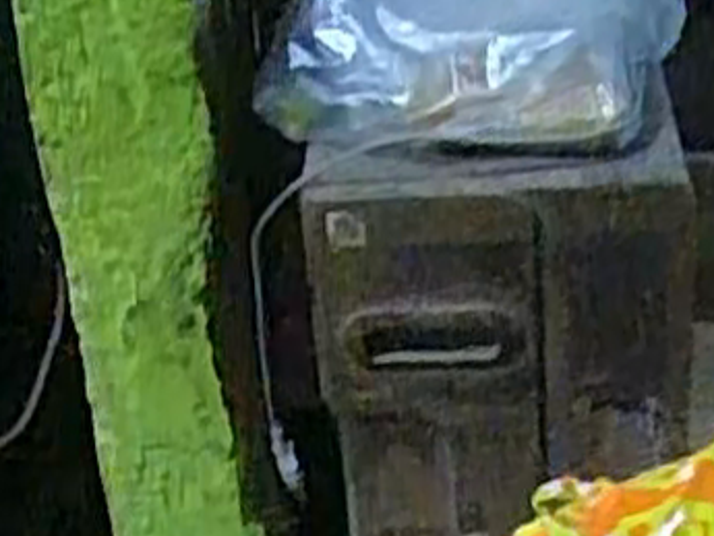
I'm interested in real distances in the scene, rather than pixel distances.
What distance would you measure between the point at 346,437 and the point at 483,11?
293 mm

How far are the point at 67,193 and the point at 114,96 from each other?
0.084m

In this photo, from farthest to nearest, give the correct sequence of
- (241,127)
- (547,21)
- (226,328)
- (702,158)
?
(702,158), (226,328), (241,127), (547,21)

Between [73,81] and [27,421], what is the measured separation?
0.382m

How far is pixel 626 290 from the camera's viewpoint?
0.909 m

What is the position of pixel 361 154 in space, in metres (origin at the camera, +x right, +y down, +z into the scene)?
(0.003, -0.068, 0.866)

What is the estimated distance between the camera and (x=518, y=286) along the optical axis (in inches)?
35.08

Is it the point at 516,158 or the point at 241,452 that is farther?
the point at 241,452

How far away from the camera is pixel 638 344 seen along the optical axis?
94.3 cm

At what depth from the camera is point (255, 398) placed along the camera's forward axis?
1055 mm

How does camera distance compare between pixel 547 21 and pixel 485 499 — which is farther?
pixel 485 499

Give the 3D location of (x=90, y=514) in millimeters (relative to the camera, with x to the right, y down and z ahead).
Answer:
(-228, 211, 1279)

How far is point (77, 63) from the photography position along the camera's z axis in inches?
35.58

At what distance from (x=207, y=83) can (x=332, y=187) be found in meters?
0.113

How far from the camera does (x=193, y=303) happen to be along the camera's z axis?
1.006m

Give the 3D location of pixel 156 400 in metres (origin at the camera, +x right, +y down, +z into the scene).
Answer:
(-0.142, 0.094, 1.053)

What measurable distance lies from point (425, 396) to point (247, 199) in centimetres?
17.3

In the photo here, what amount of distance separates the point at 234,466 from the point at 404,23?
0.394 metres

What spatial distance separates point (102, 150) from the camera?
3.129 feet

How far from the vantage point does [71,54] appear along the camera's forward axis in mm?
899

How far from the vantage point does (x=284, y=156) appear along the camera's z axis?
0.942 metres

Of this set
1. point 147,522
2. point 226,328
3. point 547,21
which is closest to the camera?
point 547,21

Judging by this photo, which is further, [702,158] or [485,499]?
[702,158]
